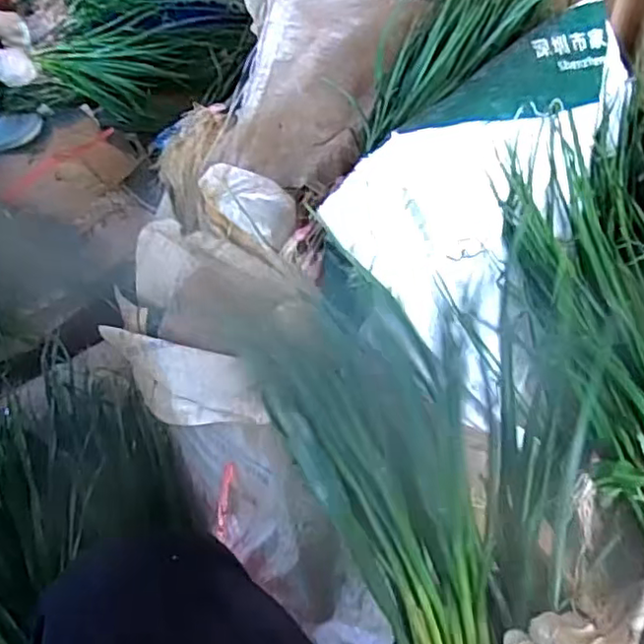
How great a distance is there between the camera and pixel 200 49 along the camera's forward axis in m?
1.490

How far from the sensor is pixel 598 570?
511mm

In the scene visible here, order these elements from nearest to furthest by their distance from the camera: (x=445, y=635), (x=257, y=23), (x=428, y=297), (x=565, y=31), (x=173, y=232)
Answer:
(x=445, y=635), (x=428, y=297), (x=565, y=31), (x=173, y=232), (x=257, y=23)

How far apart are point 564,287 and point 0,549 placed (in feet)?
2.065

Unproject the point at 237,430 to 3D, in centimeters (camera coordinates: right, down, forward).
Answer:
(-8.3, 10.7, 62.6)

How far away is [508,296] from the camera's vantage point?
597 millimetres

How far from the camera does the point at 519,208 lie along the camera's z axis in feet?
2.005

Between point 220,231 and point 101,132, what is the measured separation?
62.4 cm

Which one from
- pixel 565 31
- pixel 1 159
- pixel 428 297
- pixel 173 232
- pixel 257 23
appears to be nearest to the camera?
pixel 428 297

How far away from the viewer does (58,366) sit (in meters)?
0.871

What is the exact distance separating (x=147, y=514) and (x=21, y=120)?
106.5cm

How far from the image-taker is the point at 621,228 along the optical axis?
614 millimetres

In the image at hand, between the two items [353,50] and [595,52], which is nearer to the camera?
[595,52]

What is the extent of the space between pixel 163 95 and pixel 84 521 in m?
1.020

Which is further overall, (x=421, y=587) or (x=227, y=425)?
(x=227, y=425)

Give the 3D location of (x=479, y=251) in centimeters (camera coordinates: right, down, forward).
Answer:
(15.1, -6.8, 61.3)

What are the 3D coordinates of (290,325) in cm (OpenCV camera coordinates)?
(-3.1, 0.3, 63.0)

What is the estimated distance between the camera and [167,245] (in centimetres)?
77.2

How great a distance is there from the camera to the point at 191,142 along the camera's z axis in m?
1.007

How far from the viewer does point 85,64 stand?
4.484 ft

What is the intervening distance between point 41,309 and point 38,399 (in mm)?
226

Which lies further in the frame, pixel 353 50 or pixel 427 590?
pixel 353 50

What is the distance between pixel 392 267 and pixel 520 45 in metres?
0.270
